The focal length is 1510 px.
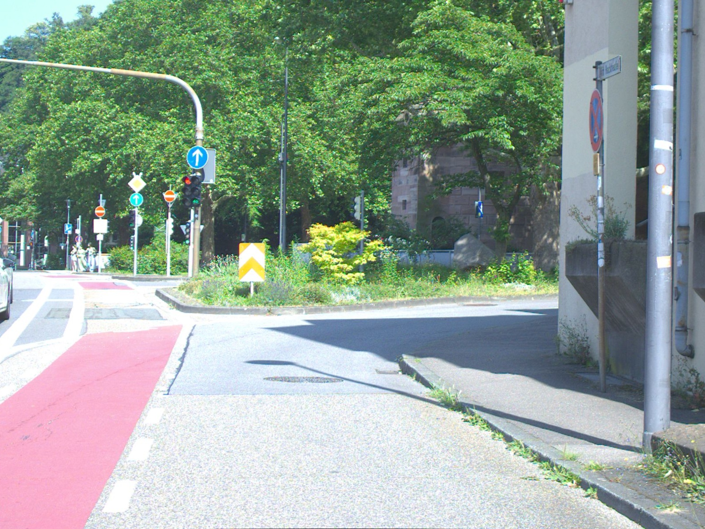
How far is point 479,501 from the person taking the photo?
883 cm

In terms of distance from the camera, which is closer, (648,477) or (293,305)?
(648,477)

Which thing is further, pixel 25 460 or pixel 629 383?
pixel 629 383

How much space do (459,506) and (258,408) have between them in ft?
16.5

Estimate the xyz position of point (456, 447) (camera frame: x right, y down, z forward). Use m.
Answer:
(0.77, 1.35, 11.26)

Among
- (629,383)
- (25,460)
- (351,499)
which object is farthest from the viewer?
(629,383)

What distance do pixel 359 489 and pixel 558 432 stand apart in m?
2.99

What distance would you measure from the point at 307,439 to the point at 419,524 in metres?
3.38

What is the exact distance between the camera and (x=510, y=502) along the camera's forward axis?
8897 millimetres

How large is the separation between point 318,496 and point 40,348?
12.2 metres

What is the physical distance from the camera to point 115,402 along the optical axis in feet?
44.9

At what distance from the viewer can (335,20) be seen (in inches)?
2167

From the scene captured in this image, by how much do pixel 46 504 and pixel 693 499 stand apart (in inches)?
143

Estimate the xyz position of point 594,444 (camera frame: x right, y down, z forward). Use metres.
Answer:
(1.77, 1.31, 11.10)

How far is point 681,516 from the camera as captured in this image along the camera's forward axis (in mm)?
8069

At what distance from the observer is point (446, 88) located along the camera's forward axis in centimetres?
3387

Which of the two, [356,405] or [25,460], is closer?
[25,460]

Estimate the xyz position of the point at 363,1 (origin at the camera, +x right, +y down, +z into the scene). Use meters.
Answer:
(0.41, -9.48, 54.87)

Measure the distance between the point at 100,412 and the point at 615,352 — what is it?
19.4 ft

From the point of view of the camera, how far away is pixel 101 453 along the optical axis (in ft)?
34.3

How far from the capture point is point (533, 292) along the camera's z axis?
1359 inches

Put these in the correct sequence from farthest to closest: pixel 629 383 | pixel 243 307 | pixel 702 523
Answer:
pixel 243 307
pixel 629 383
pixel 702 523

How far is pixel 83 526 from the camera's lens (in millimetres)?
7954
